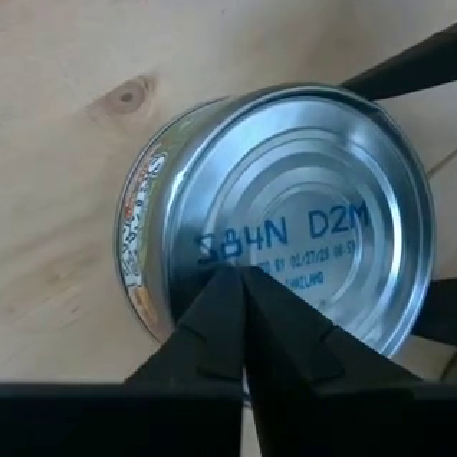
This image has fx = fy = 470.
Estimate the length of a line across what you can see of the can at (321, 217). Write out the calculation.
True size ≈ 8.5 cm
Opposite edges: (120, 204), (433, 225)
Size in the image = √((433 - 120)² + (225 - 204)²) = 314 px
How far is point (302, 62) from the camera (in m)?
0.150
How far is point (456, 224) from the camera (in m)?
0.185
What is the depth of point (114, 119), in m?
0.128
